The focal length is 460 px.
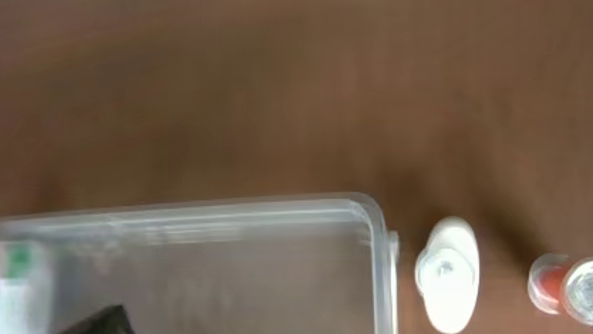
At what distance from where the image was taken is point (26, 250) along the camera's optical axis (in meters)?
0.474

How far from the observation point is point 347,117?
1.343ft

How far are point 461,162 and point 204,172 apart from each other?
0.783 feet

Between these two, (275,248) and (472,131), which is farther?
(275,248)

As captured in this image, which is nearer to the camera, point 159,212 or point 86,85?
point 159,212

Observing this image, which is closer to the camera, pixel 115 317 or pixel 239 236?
pixel 115 317

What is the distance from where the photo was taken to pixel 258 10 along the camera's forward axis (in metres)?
0.471

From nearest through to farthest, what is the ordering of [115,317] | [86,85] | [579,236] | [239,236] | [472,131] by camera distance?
[115,317], [579,236], [472,131], [239,236], [86,85]

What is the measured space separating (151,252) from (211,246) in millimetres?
65

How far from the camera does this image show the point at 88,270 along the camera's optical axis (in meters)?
0.479

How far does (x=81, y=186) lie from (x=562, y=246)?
0.458 metres

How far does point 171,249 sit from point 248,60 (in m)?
0.196

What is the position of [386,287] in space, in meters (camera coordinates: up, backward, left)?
(-0.086, -0.326, -0.065)

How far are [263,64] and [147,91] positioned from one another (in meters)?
0.134

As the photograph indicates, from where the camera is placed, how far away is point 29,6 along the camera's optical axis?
1.974 feet

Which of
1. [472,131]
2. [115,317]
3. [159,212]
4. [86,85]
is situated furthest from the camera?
[86,85]

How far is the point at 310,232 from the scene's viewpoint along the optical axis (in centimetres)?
39.8

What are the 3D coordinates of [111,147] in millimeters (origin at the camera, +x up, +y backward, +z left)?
(21, -502, 190)

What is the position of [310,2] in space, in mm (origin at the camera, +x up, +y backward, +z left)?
(161, -450, -15)

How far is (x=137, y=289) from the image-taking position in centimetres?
45.2

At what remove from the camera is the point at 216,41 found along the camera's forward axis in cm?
48.2

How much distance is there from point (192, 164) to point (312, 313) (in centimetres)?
18.4

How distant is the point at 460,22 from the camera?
389 millimetres
